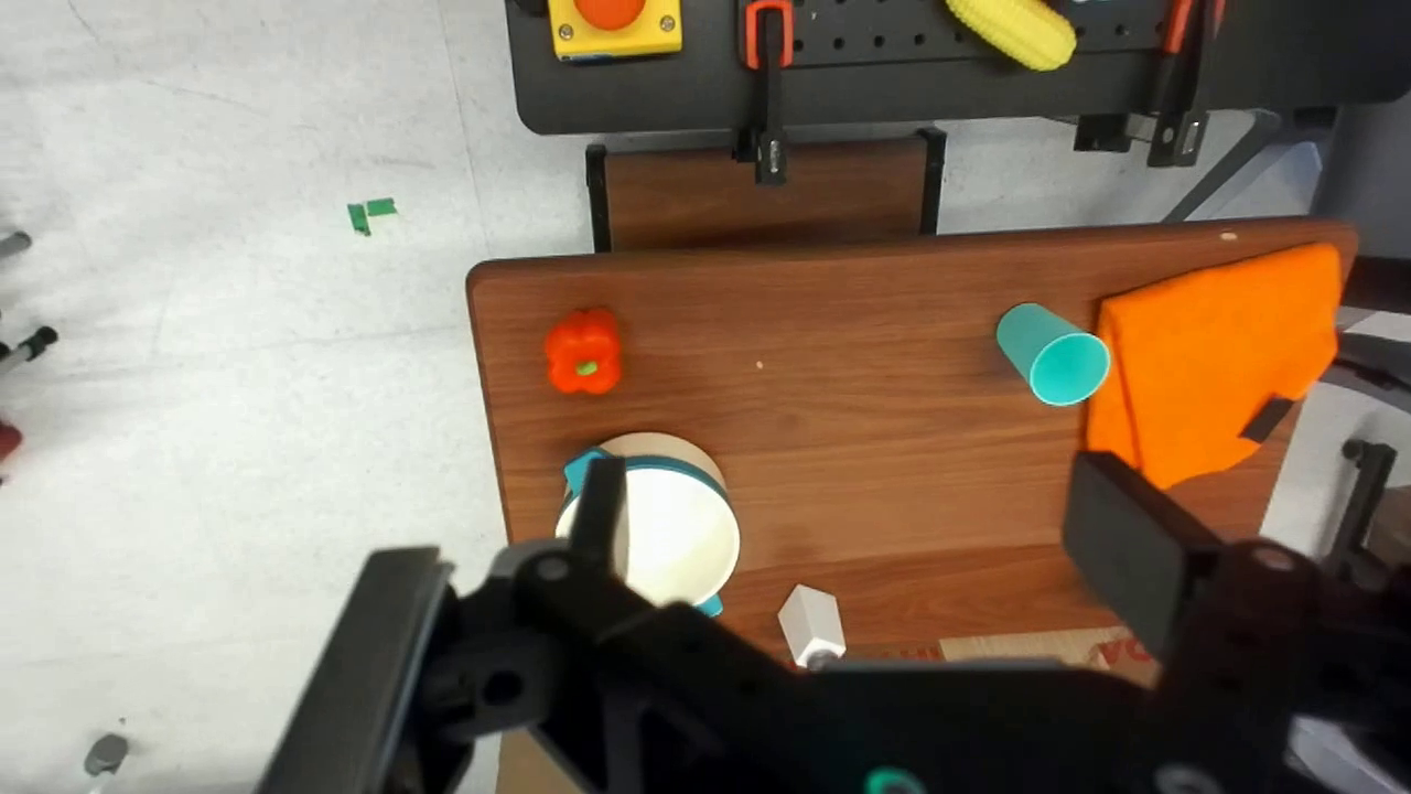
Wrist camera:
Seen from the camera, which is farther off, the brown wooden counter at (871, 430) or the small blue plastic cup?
That would be the brown wooden counter.
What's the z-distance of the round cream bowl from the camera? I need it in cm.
That's 57.7 cm.
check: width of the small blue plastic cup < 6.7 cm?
Yes
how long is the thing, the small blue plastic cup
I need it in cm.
Maybe 7.9 cm.
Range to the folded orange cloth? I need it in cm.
It's about 60.2 cm away.
